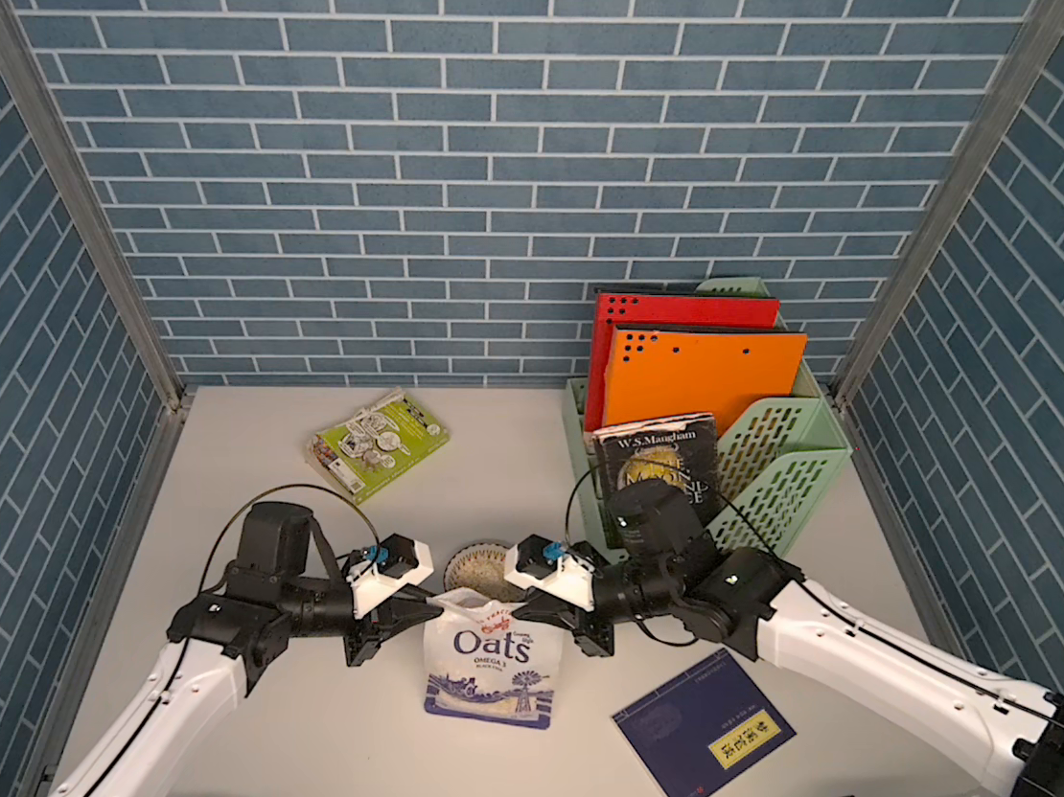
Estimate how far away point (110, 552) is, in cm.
107.5
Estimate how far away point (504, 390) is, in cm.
125.4
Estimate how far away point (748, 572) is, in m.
0.589
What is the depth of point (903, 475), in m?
1.119
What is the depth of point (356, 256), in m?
1.061
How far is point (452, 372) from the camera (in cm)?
125.0
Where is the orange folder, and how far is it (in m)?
(650, 374), 0.904 m
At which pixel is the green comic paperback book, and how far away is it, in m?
(359, 452), 1.106 m
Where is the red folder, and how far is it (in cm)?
(613, 311), 93.6 cm
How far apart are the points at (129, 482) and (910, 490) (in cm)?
124.2
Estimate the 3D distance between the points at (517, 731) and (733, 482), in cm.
43.6
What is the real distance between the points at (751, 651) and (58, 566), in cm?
86.8
